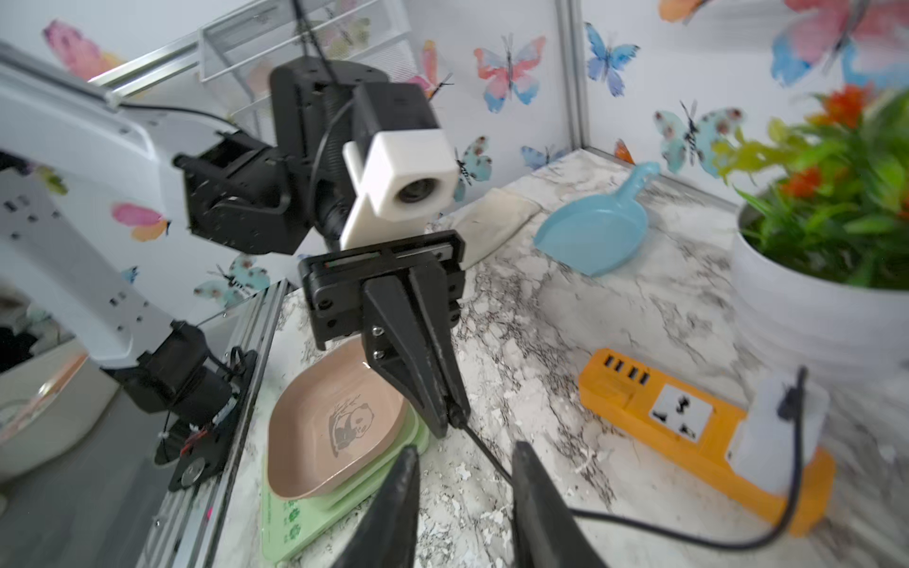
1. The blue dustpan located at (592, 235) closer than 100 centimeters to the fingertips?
yes
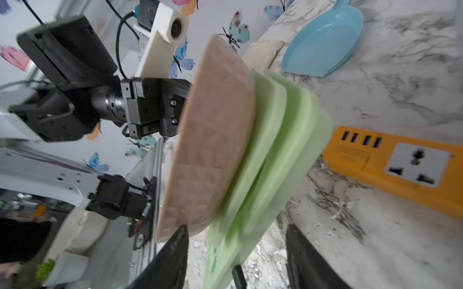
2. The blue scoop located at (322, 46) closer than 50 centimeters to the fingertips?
yes
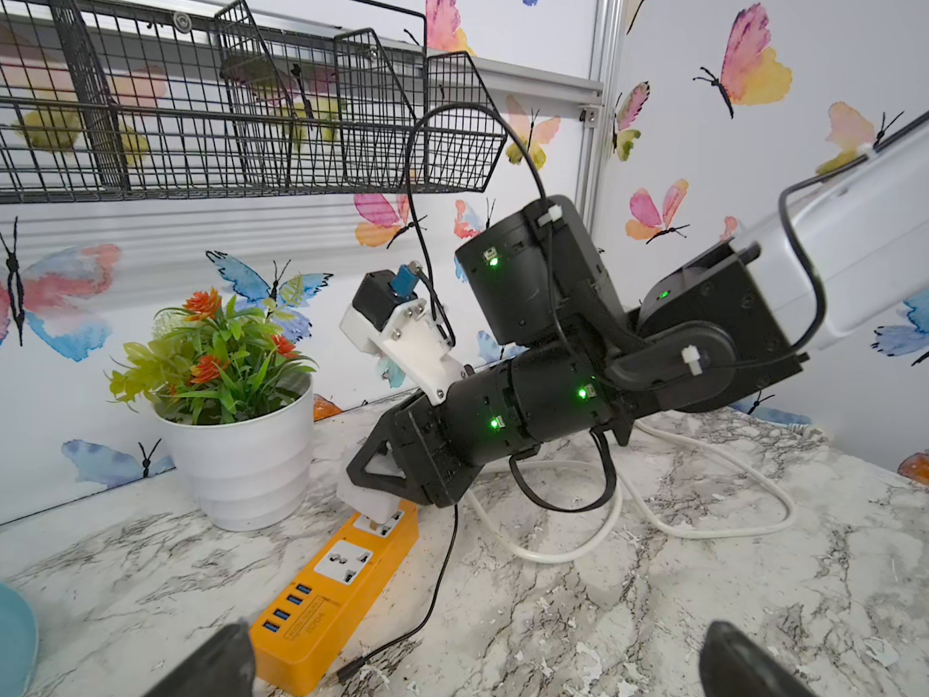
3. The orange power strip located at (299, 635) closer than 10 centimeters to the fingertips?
no
